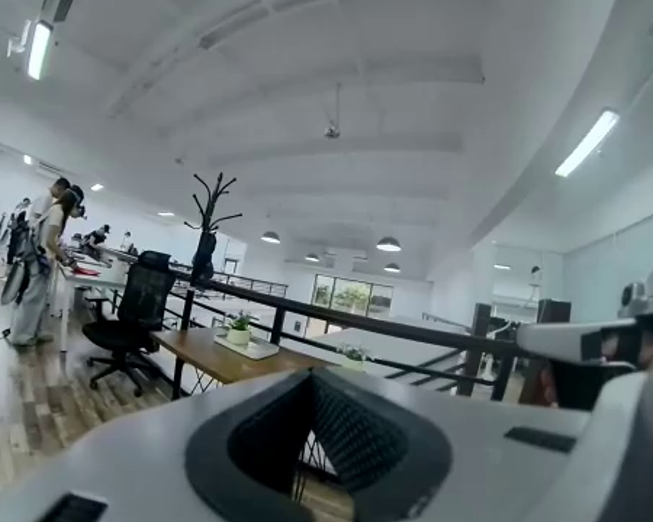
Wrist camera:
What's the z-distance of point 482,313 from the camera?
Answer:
Approx. 213.1 centimetres
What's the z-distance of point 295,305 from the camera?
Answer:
Approx. 138.2 centimetres
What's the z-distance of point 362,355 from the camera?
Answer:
Approx. 103.4 centimetres
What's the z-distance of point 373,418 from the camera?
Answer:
Approx. 6.8 centimetres
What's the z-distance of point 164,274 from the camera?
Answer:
Approx. 168.4 centimetres
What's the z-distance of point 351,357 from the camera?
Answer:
Approx. 104.6 centimetres
